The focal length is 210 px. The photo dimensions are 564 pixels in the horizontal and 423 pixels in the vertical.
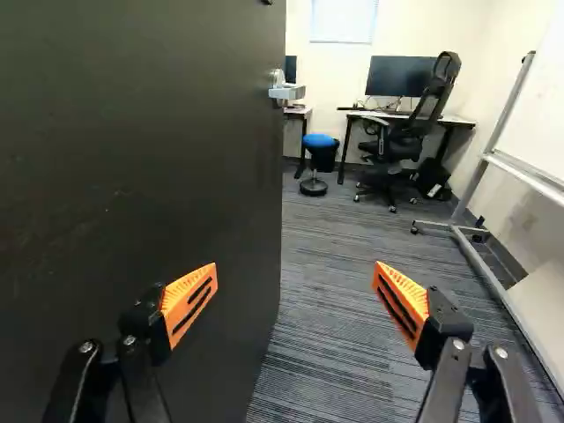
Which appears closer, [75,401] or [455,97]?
[75,401]

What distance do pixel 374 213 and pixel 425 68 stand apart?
151.8 centimetres

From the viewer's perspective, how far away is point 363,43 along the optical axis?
7.630 ft

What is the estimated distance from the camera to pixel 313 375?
0.86m

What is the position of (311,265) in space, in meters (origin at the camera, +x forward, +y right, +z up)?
(1.392, 0.144, -0.300)

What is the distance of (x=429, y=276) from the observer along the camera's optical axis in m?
1.35

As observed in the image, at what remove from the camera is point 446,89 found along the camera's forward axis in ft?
5.13

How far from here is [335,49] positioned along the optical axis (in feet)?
7.88

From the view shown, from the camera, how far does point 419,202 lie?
2.24 m

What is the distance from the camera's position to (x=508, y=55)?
1.68 metres

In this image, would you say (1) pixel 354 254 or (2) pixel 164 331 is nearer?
(2) pixel 164 331

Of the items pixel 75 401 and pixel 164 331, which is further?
pixel 164 331

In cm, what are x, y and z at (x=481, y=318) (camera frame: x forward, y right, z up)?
(109.7, 102.6, -52.5)

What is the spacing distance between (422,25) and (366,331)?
300.7 cm

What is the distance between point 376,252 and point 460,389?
5.118 ft

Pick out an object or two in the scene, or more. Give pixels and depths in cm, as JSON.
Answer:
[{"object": "metal handle", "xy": [285, 92], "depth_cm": 46.4}]

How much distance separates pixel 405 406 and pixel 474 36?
3.27m

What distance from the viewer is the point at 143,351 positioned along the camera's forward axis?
100mm
